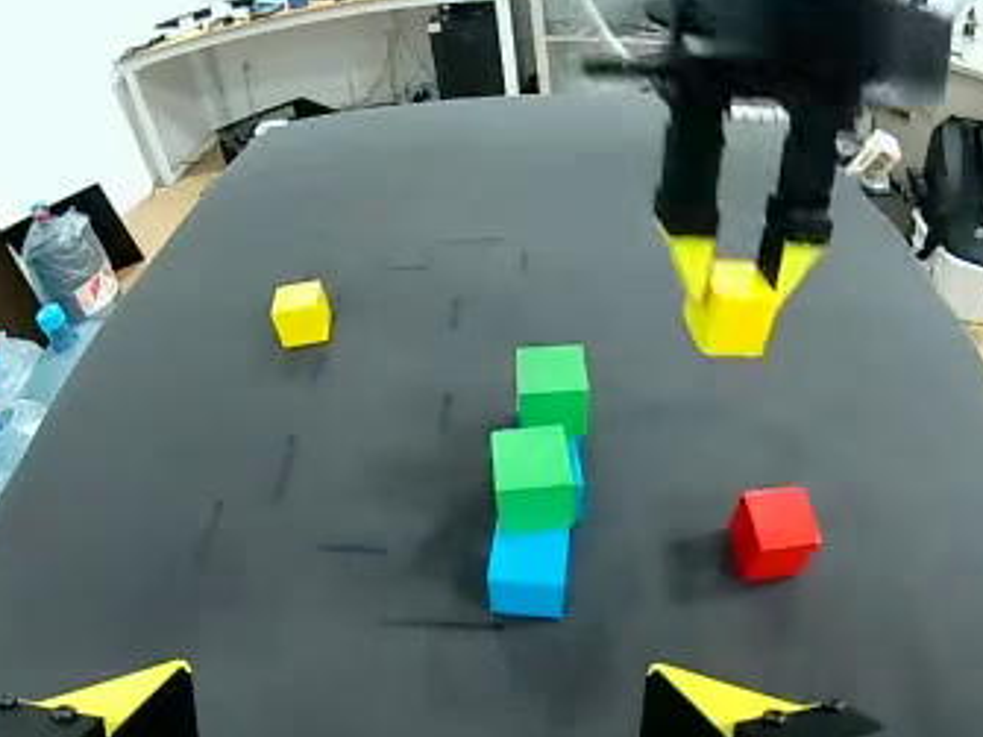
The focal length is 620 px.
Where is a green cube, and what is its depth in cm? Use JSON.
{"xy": [535, 480], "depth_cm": 22.4}
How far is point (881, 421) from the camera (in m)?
0.280
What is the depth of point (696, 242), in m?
0.214
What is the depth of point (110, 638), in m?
0.274
